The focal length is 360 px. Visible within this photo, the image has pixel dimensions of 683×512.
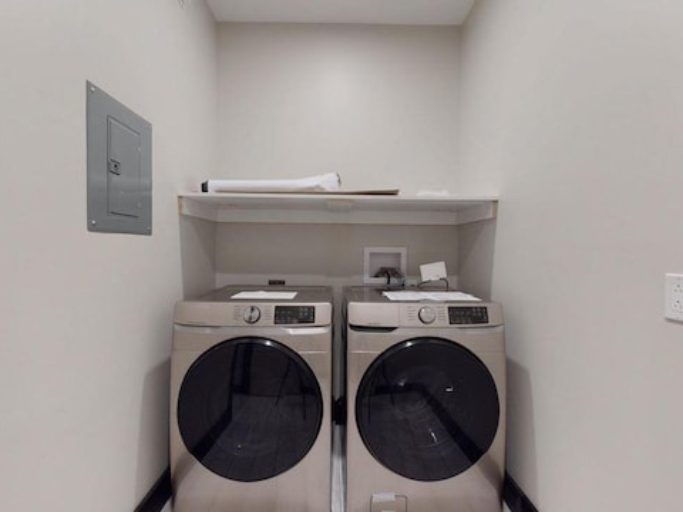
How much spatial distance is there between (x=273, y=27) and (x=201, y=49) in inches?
18.8

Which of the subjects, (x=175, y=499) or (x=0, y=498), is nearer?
(x=0, y=498)

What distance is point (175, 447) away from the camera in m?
1.25

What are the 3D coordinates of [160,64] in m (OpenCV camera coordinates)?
(-0.67, -0.71, 1.34)

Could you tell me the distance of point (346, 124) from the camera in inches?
80.4

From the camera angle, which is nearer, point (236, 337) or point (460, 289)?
point (236, 337)

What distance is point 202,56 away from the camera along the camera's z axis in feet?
5.83

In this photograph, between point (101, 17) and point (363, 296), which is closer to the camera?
point (101, 17)

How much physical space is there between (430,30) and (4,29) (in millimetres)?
1951

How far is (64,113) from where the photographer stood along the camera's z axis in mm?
864

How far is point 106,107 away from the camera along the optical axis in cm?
102

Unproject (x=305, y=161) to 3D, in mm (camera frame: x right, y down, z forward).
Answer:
(-206, -533, 2042)

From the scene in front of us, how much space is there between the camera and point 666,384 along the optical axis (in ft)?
2.60

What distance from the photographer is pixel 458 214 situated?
6.65ft

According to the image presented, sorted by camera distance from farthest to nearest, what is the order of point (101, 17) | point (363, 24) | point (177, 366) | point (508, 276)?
point (363, 24) → point (508, 276) → point (177, 366) → point (101, 17)

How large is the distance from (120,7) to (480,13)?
61.9 inches

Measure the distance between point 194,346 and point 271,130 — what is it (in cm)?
129

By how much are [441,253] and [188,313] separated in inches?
54.9

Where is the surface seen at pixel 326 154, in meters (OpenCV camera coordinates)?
(-0.09, -0.57, 2.05)

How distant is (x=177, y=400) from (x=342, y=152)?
1462 mm

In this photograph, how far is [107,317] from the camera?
1.04m

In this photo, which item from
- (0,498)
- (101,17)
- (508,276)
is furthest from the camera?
(508,276)

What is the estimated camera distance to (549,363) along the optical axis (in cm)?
121
